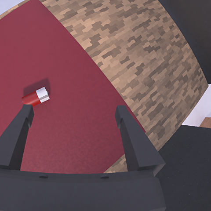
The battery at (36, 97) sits 266 millimeters from the camera.
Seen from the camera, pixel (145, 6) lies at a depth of 393 millimeters.
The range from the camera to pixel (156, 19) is 404 millimeters.
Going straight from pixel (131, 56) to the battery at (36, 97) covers 243 millimeters.
